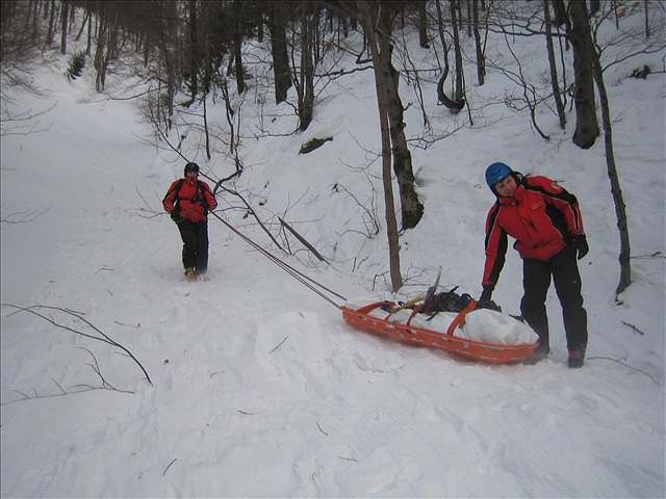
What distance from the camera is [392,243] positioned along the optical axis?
5.82 m

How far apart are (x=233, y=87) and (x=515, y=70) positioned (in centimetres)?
1267

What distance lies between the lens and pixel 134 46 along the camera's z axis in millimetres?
34969

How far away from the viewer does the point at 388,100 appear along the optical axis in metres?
6.68

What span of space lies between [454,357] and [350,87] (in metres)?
11.4

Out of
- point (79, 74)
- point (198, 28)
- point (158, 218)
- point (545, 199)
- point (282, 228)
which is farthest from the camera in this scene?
point (79, 74)

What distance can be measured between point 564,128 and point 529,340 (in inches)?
220

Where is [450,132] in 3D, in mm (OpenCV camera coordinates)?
(2486, -2486, 9391)

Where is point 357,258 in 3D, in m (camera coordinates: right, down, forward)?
(0.44, 0.16, 7.95)

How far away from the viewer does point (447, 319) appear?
4.01 m

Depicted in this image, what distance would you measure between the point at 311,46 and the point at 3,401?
1146 cm

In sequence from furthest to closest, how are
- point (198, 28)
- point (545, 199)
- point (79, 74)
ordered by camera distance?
point (79, 74)
point (198, 28)
point (545, 199)

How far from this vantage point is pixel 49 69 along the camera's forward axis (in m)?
26.5

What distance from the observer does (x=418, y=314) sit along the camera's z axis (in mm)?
4188

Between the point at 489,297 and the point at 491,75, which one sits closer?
the point at 489,297

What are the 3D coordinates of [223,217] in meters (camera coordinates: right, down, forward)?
(-2.81, -0.81, 11.34)

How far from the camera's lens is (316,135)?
467 inches

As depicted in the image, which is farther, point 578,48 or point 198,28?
point 198,28

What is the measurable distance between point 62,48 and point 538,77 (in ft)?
111

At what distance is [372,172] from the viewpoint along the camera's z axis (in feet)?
31.1

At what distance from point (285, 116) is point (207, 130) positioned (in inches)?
117

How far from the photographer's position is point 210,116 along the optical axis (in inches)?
703

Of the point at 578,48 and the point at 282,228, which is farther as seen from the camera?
the point at 282,228
